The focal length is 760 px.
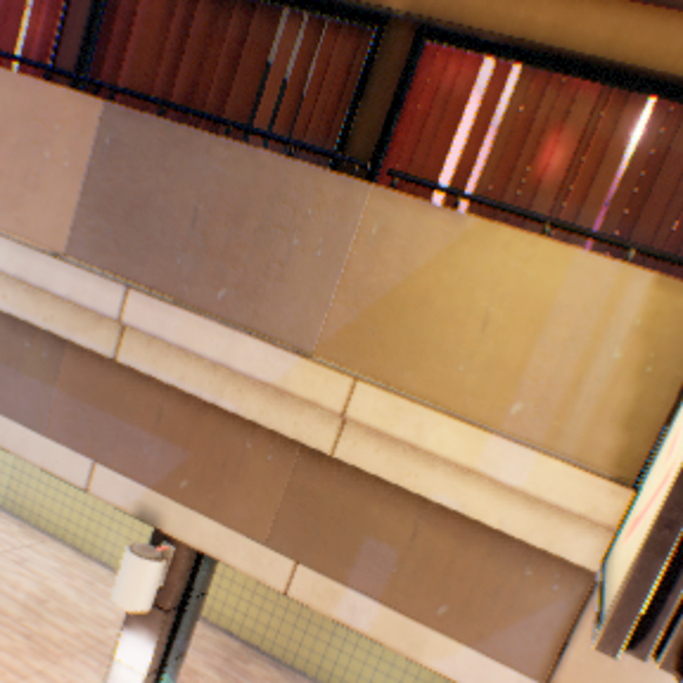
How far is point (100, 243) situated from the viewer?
17.7 feet

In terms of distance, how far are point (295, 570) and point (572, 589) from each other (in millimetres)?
1779

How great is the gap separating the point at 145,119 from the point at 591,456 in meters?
3.54

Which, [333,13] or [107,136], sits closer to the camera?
[107,136]

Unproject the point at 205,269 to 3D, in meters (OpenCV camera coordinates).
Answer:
(-0.89, -0.42, 5.10)

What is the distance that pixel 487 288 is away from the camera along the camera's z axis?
14.7 feet

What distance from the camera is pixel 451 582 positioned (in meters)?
4.59

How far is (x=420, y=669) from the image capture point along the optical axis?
39.1ft

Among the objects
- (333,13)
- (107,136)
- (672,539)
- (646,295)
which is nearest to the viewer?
(672,539)

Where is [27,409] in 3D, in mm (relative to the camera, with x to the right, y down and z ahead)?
(-2431, 547, 5764)

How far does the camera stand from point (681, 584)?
7.82 feet

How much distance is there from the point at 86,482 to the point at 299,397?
1937 mm

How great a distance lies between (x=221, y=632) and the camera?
1300 cm

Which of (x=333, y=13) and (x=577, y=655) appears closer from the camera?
(x=577, y=655)

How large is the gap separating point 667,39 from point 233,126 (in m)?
2.93

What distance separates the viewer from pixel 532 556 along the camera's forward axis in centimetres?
446

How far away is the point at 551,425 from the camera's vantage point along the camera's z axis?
4.30 m

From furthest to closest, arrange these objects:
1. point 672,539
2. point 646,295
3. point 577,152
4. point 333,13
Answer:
point 333,13 → point 577,152 → point 646,295 → point 672,539

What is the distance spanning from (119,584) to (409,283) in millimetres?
2772

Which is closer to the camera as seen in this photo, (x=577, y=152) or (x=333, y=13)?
(x=577, y=152)

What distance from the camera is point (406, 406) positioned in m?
4.58

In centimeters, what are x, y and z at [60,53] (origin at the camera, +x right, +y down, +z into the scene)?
(-257, -251, 744)

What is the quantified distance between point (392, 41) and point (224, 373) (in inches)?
118
